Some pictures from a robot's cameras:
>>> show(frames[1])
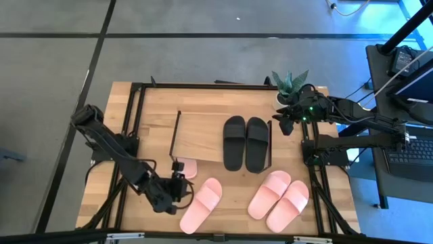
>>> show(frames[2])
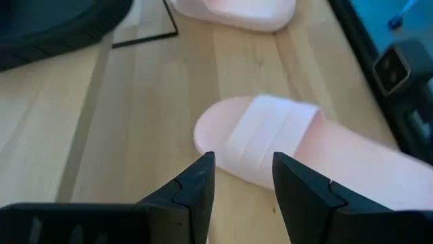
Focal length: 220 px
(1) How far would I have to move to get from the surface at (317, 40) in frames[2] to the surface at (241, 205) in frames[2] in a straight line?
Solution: 257 millimeters.
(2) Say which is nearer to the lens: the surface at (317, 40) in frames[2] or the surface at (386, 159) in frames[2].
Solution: The surface at (386, 159) in frames[2].
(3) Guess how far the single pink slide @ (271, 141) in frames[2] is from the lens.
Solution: 224 millimeters.
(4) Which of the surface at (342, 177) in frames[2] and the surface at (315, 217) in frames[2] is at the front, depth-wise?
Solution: The surface at (315, 217) in frames[2].
